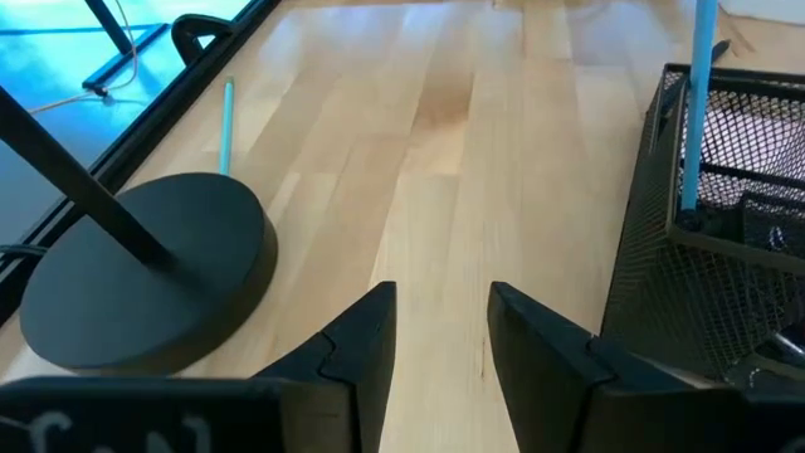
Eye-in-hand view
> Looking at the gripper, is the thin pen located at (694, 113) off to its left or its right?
Right.
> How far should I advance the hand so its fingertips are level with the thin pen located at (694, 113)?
107 millimetres.
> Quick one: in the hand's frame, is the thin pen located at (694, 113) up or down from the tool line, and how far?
Up by 42 millimetres.
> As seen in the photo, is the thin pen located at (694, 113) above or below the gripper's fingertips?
Above.
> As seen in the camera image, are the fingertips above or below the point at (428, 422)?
Above.
